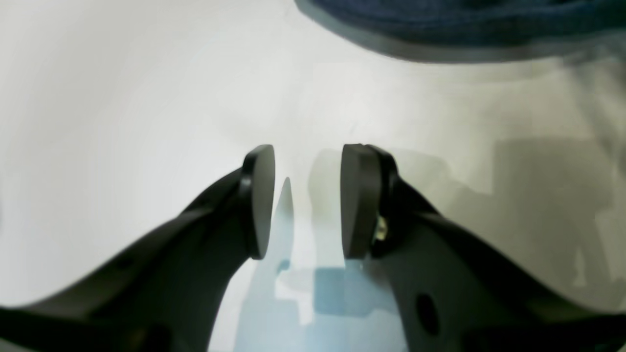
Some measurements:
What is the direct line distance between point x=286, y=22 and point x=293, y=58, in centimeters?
Around 2.4 cm.
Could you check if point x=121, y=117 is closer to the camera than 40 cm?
Yes.
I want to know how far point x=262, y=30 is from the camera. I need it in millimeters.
Around 158 mm.
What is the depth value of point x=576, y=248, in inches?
Around 4.7 in.
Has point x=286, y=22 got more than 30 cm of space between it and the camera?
No.
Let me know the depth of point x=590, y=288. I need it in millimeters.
Around 116 mm.
